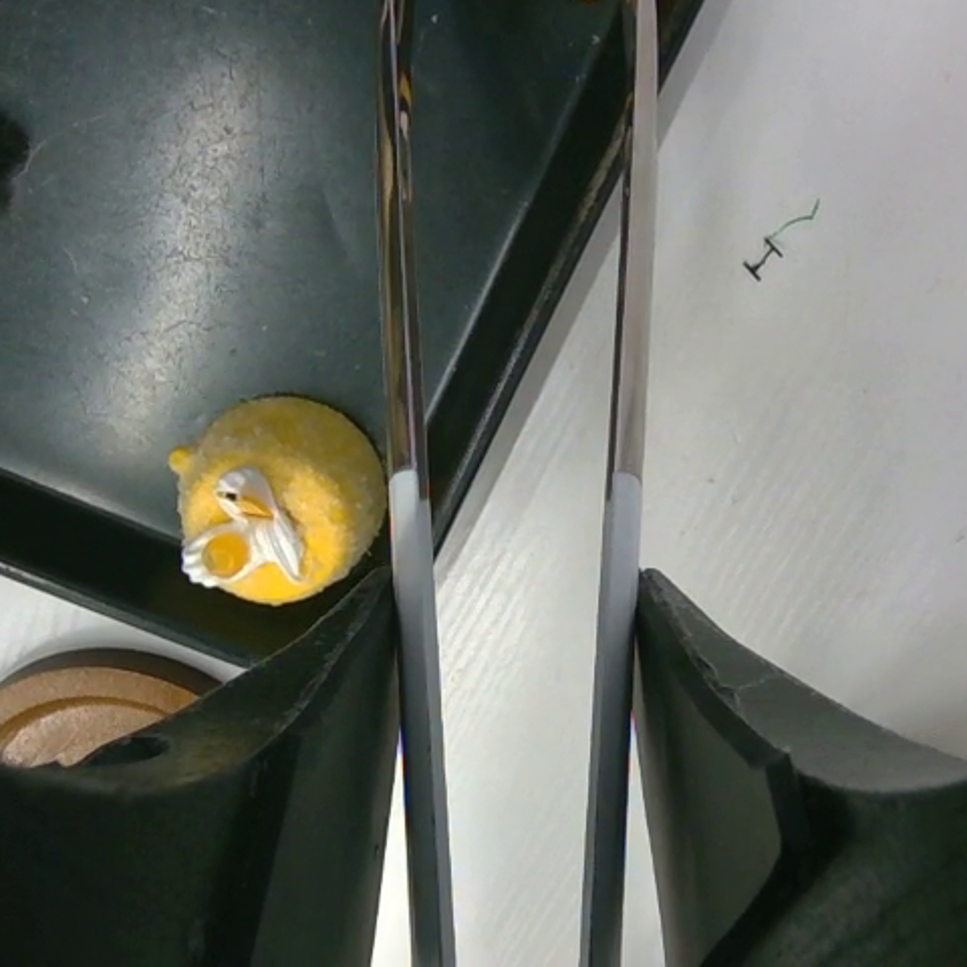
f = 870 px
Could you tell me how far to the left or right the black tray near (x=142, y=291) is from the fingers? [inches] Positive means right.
-3.9
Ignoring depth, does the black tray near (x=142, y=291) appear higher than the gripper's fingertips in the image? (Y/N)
Y
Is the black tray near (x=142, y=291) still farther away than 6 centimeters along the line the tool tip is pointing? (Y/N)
Y
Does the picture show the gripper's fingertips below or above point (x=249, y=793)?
above
